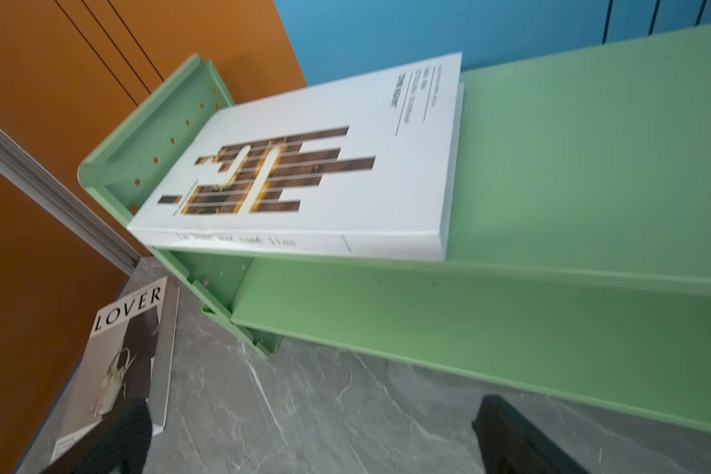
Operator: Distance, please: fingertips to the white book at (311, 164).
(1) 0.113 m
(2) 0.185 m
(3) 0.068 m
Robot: 2
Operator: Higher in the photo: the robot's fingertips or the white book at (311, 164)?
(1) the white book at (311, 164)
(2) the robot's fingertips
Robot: 1
